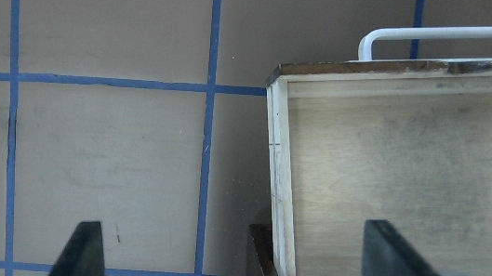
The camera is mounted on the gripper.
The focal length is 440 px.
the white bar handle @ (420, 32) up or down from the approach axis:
up
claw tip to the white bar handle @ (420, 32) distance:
31.7 cm
